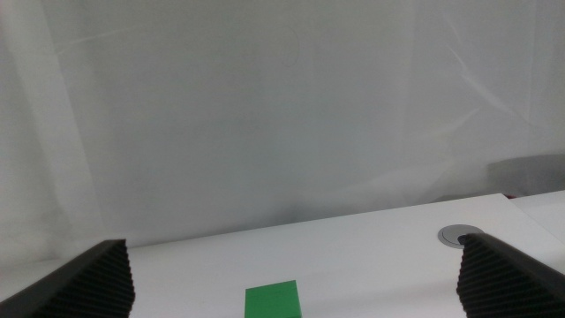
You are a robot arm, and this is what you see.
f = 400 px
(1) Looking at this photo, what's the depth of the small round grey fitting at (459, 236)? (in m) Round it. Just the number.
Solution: 0.51
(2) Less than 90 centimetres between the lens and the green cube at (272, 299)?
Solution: yes
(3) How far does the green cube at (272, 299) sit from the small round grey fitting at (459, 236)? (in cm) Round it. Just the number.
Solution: 28
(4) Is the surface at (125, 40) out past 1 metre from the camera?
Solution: no
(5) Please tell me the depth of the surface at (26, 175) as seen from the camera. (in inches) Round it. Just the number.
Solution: 23
